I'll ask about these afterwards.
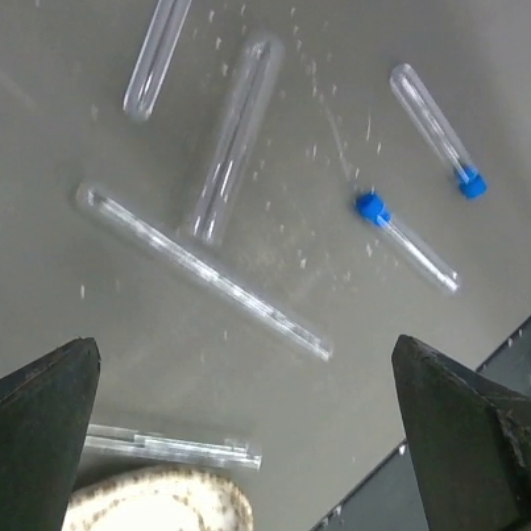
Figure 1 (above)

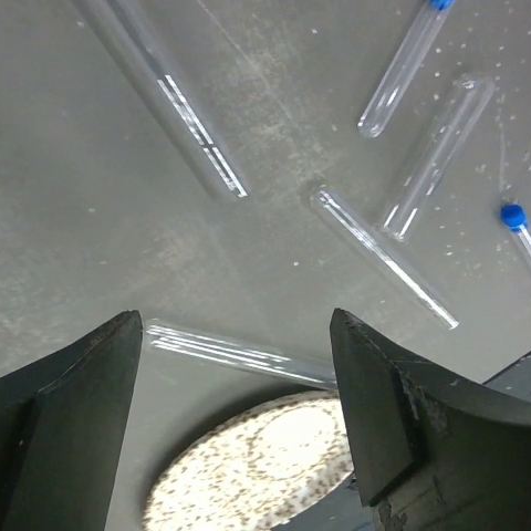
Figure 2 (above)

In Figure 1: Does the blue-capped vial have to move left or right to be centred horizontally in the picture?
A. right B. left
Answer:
B
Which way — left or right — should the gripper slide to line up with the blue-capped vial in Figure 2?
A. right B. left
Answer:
A
